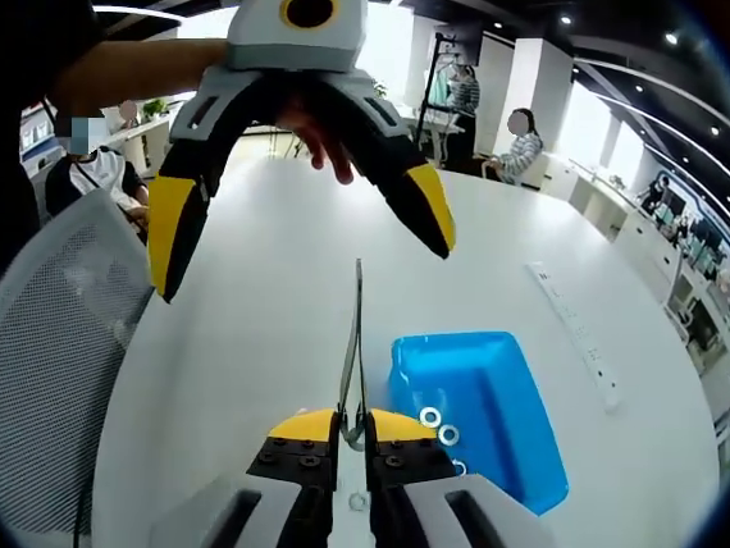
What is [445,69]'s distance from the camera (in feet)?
4.558

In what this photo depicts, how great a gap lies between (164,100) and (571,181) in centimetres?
496.5

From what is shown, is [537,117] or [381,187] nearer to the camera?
[381,187]

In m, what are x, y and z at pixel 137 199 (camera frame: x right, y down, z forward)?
(-0.841, -0.298, 0.718)

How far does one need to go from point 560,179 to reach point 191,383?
349.4 centimetres

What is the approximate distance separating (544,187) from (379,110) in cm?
399.2

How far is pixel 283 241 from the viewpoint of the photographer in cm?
37.8

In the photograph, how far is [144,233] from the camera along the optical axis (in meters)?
0.649

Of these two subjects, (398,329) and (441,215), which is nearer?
(441,215)

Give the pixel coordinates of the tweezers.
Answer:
(355,348)

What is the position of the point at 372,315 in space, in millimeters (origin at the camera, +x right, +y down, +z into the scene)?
(8, 45, 292)

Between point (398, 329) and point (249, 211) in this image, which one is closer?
point (398, 329)

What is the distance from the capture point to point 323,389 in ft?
0.718

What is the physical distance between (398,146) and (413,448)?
0.138 meters

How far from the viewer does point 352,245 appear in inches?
15.37

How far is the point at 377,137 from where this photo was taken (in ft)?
0.432

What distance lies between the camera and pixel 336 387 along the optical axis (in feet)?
0.731

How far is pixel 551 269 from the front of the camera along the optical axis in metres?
0.427
